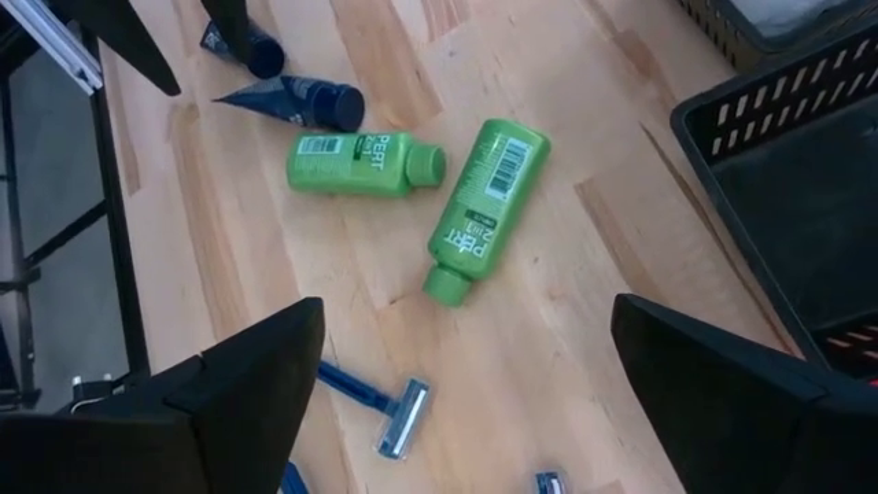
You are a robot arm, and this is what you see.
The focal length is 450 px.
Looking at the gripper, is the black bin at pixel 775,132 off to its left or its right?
right
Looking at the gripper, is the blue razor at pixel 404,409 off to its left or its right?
left
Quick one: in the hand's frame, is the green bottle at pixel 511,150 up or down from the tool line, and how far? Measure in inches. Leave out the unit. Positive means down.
-0.9
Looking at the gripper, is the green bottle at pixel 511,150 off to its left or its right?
right
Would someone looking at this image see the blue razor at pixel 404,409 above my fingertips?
no
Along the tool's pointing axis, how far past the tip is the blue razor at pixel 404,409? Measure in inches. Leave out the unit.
3.6
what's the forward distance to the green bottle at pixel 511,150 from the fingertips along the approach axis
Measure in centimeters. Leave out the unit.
12.9
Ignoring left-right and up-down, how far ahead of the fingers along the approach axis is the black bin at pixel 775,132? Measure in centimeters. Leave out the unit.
10.7
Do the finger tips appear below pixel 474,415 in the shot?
no
